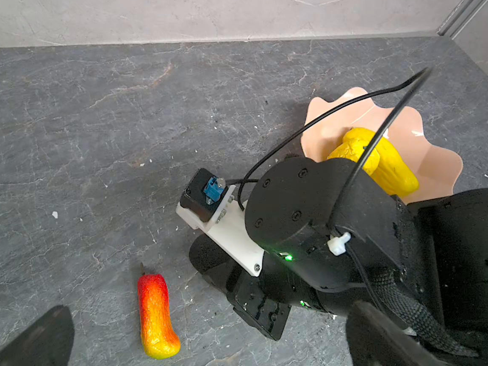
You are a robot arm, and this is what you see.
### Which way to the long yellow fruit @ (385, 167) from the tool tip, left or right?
Right

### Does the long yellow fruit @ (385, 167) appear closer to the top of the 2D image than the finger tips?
Yes

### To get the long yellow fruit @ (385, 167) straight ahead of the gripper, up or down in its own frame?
Down

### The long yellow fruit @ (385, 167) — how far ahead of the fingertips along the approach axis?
31.9 centimeters

